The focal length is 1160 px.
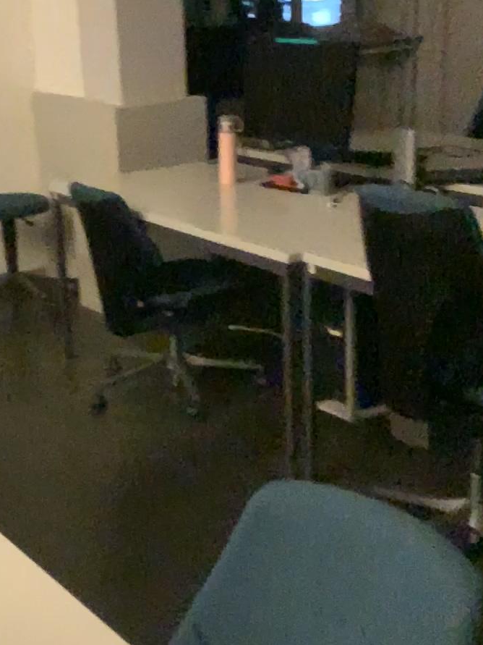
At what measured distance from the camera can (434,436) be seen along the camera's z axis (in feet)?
9.86

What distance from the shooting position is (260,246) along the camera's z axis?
3443 millimetres

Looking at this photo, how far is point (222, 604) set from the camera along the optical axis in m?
1.37

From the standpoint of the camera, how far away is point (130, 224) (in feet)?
13.8

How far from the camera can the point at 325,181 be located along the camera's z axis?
14.6 feet

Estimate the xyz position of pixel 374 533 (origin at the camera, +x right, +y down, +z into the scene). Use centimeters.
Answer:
(14, 23, 125)

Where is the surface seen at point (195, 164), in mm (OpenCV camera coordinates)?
(-191, -642, 4775)

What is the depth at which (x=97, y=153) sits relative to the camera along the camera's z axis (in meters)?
4.96

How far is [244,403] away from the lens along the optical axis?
166 inches

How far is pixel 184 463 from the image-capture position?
370cm

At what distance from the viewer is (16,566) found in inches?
62.0

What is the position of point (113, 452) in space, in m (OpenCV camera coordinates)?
(-0.42, 0.43, 3.79)
